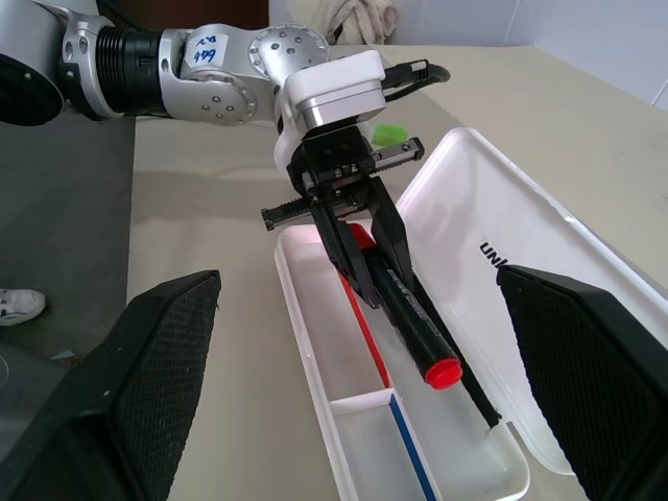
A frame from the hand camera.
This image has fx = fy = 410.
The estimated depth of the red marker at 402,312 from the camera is 208 millimetres.
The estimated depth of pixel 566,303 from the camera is 75 millimetres.
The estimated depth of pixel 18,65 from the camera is 240 millimetres.
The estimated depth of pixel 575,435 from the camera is 71 millimetres.
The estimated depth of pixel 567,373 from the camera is 74 millimetres.
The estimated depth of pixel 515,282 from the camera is 96 millimetres.
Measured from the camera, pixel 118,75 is 271 millimetres away.
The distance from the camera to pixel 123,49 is 266 millimetres.
